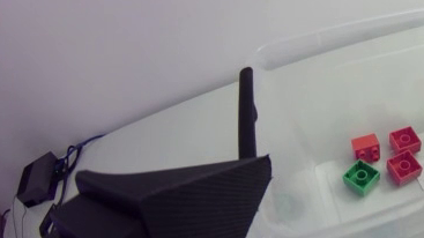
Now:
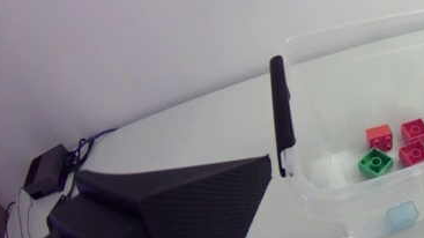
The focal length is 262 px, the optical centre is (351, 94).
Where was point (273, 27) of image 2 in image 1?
[256, 27]
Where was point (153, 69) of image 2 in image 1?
[135, 74]
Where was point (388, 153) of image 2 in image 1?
[375, 165]
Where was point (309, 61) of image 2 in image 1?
[285, 66]
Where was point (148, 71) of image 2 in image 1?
[130, 75]
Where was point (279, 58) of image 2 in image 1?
[248, 70]
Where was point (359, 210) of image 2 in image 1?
out of view
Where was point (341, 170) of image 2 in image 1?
[326, 182]
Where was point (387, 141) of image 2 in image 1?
[374, 152]
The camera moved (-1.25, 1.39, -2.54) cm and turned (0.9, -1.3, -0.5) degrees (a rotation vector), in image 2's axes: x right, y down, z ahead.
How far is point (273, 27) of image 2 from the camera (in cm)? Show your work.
Match in image 1: (256, 27)
Lens distortion: too large to triangulate
Estimated depth ~ 48.3 cm
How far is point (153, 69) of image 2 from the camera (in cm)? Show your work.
Match in image 1: (135, 74)
Lens distortion: too large to triangulate
Estimated depth ~ 42.4 cm
